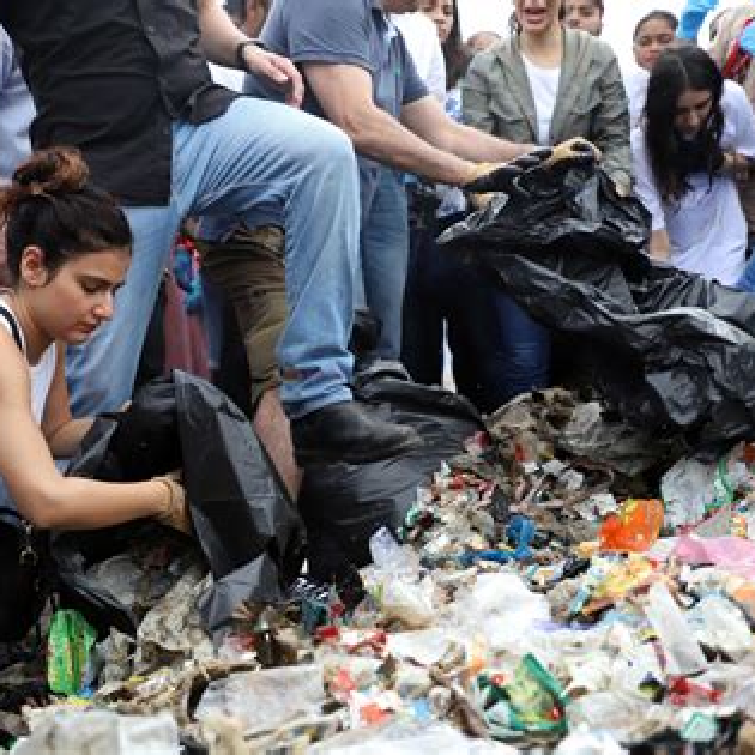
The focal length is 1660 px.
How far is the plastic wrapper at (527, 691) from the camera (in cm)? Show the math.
Edges: (476, 696), (566, 696)
True size ≈ 15.1 cm
Size in pixels = 566 - 476 = 90 px
Distance from the camera = focal length * true size / size in pixels = 1660 * 15.1 / 90 = 278.5 cm
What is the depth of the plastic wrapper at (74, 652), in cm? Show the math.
Edges: (76, 610), (58, 695)
True size ≈ 17.8 cm
Size in pixels = sqrt((76 - 58)^2 + (695 - 610)^2) = 87 px
Distance from the camera = focal length * true size / size in pixels = 1660 * 17.8 / 87 = 339.6 cm
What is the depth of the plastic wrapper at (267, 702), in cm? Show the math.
Edges: (194, 714), (325, 694)
True size ≈ 23.7 cm
Size in pixels = sqrt((325 - 194)^2 + (714 - 694)^2) = 133 px
Distance from the camera = focal length * true size / size in pixels = 1660 * 23.7 / 133 = 295.8 cm
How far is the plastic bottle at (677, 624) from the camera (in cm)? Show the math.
Edges: (652, 584), (693, 673)
True size ≈ 17.7 cm
Size in pixels = sqrt((693 - 652)^2 + (673 - 584)^2) = 98 px
Distance from the camera = focal length * true size / size in pixels = 1660 * 17.7 / 98 = 299.8 cm
